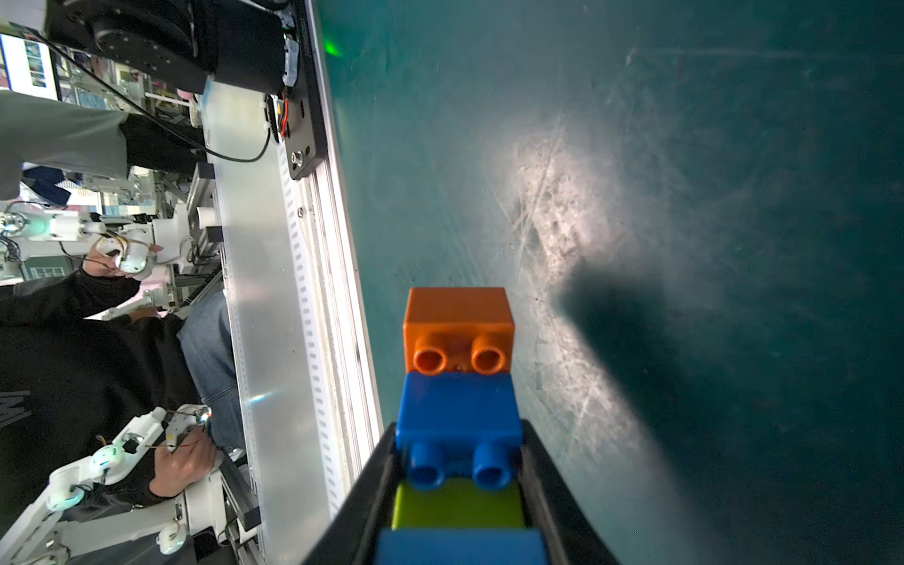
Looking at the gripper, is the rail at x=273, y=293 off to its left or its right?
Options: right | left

left

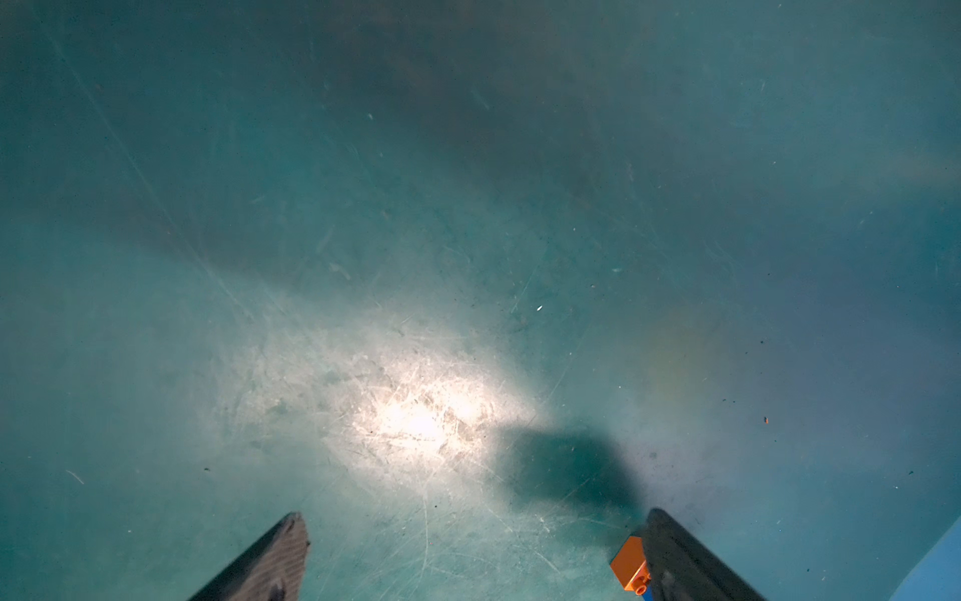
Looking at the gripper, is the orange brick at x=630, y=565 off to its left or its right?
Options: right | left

right

